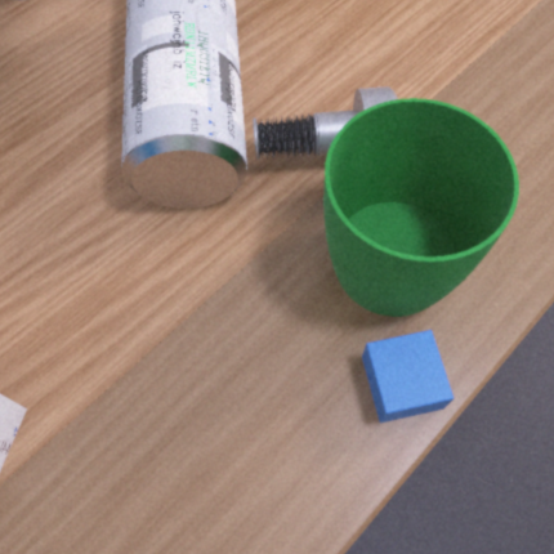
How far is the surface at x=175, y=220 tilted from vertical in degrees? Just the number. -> 90
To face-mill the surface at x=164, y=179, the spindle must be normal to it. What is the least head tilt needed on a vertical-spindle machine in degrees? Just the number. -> 90
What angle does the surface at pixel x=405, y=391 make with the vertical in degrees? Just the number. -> 90
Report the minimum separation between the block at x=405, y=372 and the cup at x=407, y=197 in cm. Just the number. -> 1.0
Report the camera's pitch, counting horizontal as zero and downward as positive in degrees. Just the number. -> 66
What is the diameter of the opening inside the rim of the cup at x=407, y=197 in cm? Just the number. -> 6.4
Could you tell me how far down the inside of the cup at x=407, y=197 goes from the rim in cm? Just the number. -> 6.3
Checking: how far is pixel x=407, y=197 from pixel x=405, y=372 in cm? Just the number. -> 8.2
